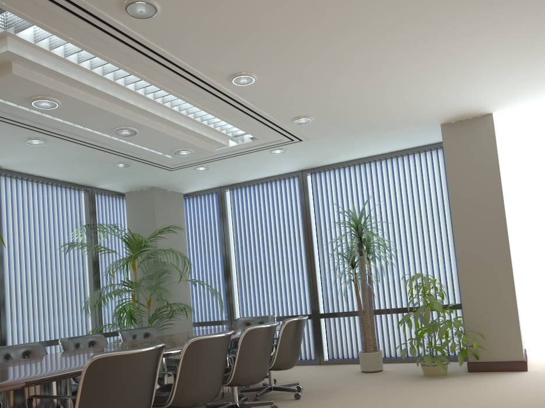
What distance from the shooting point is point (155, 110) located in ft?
16.6

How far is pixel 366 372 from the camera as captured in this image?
6.50 meters

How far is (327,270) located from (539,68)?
4055mm

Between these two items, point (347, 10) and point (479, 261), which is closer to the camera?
point (347, 10)

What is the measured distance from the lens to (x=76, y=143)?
19.5 ft

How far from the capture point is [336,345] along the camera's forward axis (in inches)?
302

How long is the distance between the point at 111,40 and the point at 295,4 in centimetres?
134

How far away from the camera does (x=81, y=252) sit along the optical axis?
7.79 metres

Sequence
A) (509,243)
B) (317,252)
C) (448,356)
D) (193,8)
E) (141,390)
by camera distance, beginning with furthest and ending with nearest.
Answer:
1. (317,252)
2. (448,356)
3. (509,243)
4. (193,8)
5. (141,390)

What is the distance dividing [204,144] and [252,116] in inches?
28.9

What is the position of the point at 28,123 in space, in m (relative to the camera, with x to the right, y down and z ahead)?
(-2.43, -0.79, 5.23)

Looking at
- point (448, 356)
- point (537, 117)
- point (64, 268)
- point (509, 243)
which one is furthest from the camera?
point (64, 268)

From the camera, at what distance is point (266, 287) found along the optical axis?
833 cm

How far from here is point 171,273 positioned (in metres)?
8.25

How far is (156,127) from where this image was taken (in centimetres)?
523

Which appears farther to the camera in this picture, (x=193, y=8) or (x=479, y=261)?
(x=479, y=261)

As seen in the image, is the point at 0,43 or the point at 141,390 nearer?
the point at 141,390

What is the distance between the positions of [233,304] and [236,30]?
542 cm

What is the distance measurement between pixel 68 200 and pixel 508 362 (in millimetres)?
6366

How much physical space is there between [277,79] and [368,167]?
338 centimetres

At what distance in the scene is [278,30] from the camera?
3903mm

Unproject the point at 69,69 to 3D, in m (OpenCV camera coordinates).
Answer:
(-1.58, -1.05, 4.14)

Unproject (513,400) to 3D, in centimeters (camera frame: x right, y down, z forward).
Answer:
(213, 173, 433)
